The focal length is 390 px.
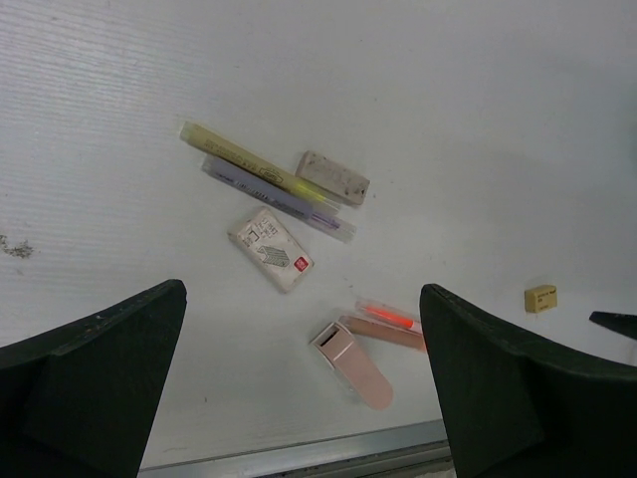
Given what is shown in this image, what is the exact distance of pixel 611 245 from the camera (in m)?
0.443

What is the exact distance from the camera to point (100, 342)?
0.305 ft

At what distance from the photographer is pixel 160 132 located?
0.238m

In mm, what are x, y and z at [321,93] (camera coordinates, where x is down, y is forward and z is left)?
(-110, 281, -5)

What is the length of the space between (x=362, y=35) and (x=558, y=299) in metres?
0.332

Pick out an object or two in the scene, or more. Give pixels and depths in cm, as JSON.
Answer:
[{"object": "yellow stick", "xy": [236, 155], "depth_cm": 25.0}]

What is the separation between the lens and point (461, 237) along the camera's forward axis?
1.135ft

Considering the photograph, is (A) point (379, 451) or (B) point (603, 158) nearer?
(A) point (379, 451)

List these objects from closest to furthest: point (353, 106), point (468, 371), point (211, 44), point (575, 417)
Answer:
point (575, 417) < point (468, 371) < point (211, 44) < point (353, 106)

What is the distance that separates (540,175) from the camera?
38.4cm

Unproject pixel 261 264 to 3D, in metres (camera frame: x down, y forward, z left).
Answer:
(0.013, 0.256, 0.035)

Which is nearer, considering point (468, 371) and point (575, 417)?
point (575, 417)

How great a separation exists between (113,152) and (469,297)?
30.7 centimetres

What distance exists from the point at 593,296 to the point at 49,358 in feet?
1.693

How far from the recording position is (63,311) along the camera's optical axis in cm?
22.3

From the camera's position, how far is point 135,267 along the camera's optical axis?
237 mm

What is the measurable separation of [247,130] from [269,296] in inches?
4.49

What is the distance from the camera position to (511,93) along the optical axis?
360 millimetres
